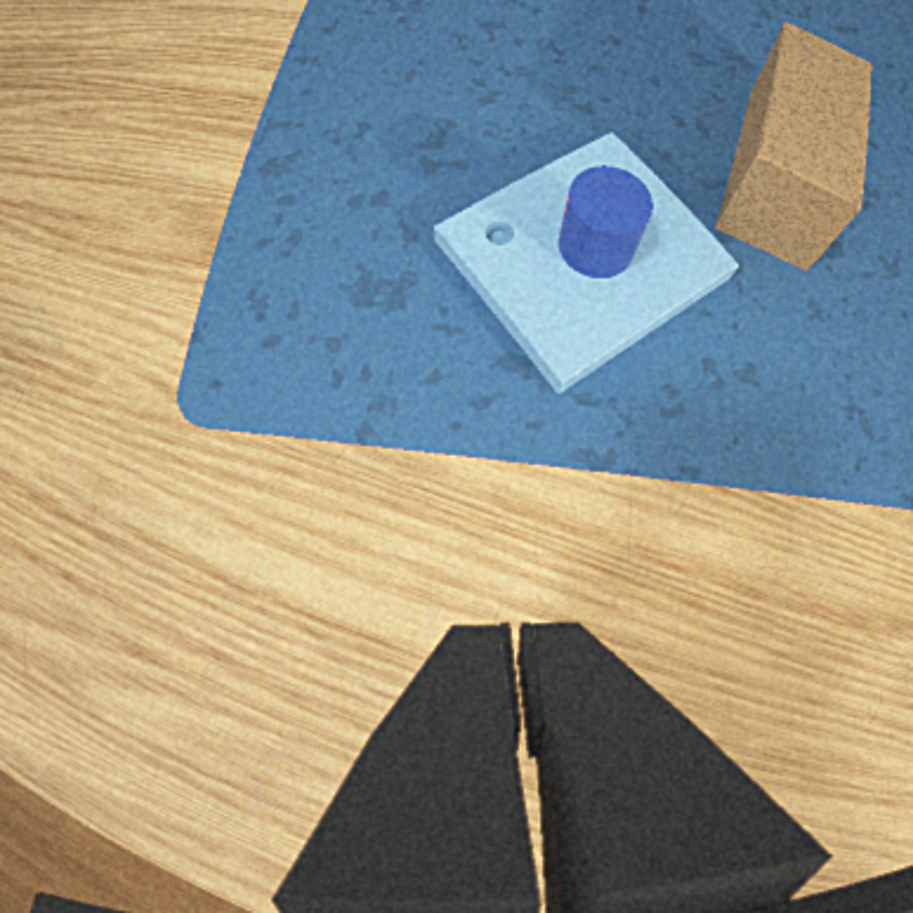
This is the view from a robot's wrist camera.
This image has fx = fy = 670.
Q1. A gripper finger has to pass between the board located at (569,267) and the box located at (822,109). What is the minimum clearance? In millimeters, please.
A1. 9

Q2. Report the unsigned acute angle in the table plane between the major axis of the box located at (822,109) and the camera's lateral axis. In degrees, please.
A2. 67

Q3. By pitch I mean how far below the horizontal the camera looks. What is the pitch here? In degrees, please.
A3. 76

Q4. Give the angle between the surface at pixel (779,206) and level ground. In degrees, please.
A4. 90

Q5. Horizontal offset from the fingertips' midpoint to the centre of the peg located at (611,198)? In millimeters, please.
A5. 112

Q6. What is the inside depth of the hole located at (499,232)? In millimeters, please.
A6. 6

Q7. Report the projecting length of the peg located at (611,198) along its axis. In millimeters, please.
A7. 24

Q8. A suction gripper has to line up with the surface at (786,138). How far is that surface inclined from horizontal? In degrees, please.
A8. 0

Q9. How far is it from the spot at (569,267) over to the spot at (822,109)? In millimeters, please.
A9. 98

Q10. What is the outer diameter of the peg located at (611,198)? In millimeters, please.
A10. 23

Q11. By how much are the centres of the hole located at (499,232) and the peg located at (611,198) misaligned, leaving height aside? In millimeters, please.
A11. 28

